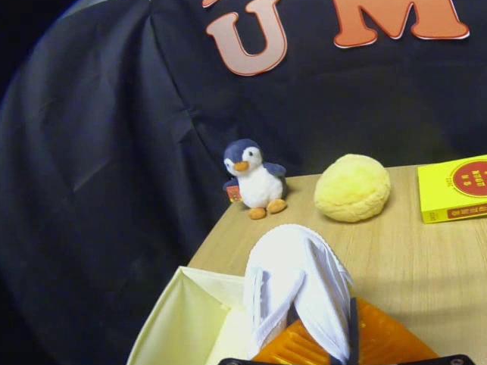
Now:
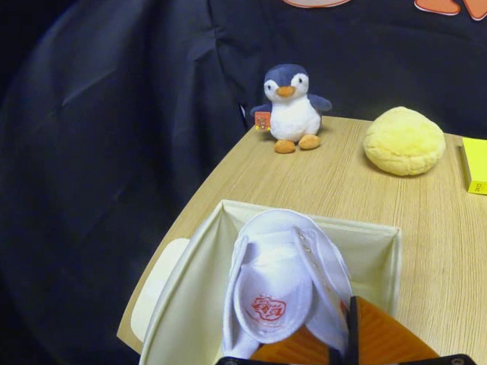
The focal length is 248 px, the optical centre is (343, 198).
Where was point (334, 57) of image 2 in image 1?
[290, 120]
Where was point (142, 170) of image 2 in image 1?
[157, 242]
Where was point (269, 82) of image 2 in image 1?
[226, 161]
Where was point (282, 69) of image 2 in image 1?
[234, 146]
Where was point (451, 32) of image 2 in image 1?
[381, 60]
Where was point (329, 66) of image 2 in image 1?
[291, 127]
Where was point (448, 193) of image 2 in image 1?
[402, 229]
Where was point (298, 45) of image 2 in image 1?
[260, 112]
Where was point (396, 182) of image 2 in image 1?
[350, 228]
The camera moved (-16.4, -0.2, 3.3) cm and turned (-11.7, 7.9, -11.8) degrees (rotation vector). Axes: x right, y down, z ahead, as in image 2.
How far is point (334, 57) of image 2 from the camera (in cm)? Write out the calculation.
Match in image 1: (290, 120)
Lens distortion: too large to triangulate
Depth ≈ 61.8 cm
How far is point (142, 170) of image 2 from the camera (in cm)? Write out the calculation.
Match in image 1: (157, 242)
Lens distortion: too large to triangulate
Depth ≈ 65.2 cm
